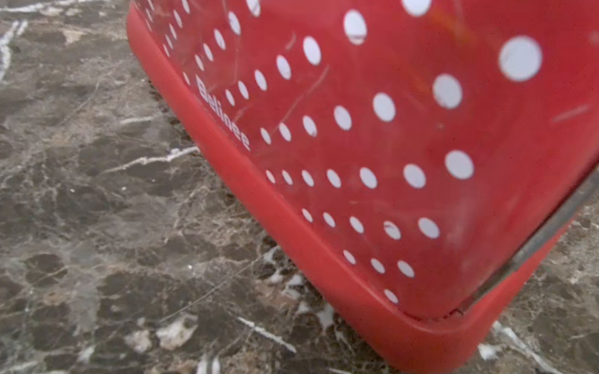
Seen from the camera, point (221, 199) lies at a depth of 207 mm.
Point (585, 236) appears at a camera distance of 190 mm.
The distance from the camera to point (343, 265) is 140 mm.
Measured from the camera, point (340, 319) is 168 mm away.
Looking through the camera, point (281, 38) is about 98 mm away.
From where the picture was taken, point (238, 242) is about 192 mm away.
